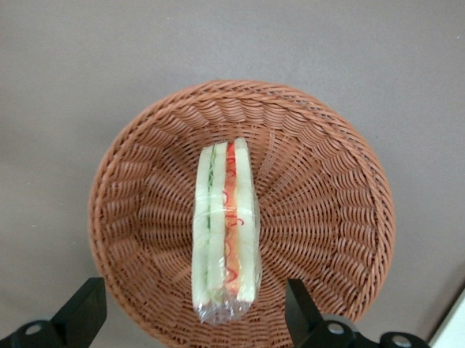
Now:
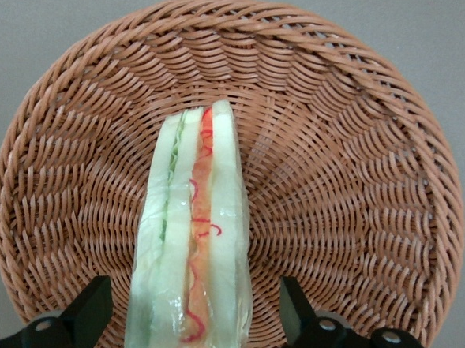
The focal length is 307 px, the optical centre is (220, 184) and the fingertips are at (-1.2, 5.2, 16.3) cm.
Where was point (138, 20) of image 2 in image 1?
[190, 93]
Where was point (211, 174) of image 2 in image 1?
[236, 188]
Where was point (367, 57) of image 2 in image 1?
[332, 116]
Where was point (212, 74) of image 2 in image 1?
[233, 119]
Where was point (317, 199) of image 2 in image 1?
[304, 201]
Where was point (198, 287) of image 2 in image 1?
[232, 254]
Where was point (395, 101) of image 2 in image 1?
[348, 142]
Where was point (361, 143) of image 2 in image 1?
[332, 163]
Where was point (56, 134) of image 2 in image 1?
[130, 161]
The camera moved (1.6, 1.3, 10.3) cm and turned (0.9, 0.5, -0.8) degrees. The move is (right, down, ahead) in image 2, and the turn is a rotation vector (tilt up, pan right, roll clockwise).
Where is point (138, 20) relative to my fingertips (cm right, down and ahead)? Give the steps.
In image 1: (190, 93)
Lens distortion: small
With the camera's turn undone = (190, 93) rotated by (-0.9, -0.5, 0.8) degrees = (189, 98)
Shift in y = 98 - 20 = 78 px
Pixels from centre = 98 - 184 = -86 px
Depth = (focal length × move down - pixels from centre × move ahead) / shift = (307 × 1.3 - (-86) × 10.3) / 78 = (399.1 - (-885.8)) / 78 = 1284.9 / 78 = 16.5 cm
Right of the camera = (x - centre x) × depth / focal length = (138 - 220) × 16.5 / 307 = -4.4 cm
Down from the camera = (y - centre y) × depth / focal length = (20 - 184) × 16.5 / 307 = -8.8 cm
Offset = (right, down, depth) - fingertips = (-4.4, -8.8, 16.5) - (-1.2, 5.2, 16.3) = (-3.2, -14.0, 0.2) cm
If I closed now, would that point be between the fingertips? no
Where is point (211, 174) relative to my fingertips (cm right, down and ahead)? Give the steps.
In image 1: (236, 188)
Lens distortion: small
With the camera's turn undone = (236, 188) rotated by (-0.9, -0.5, 0.8) degrees = (233, 193)
Shift in x = 233 - 211 = 22 px
Pixels from centre = 233 - 220 = 13 px
Depth = (focal length × move right - pixels from centre × move ahead) / shift = (307 × 1.6 - 13 × 10.3) / 22 = (491.2 - 133.9) / 22 = 357.3 / 22 = 16.2 cm
Right of the camera = (x - centre x) × depth / focal length = (211 - 220) × 16.2 / 307 = -0.5 cm
Down from the camera = (y - centre y) × depth / focal length = (174 - 184) × 16.2 / 307 = -0.5 cm
Offset = (right, down, depth) - fingertips = (-0.5, -0.5, 16.2) - (-1.2, 5.2, 16.3) = (0.7, -5.7, -0.1) cm
If I closed now, would that point be between the fingertips? no
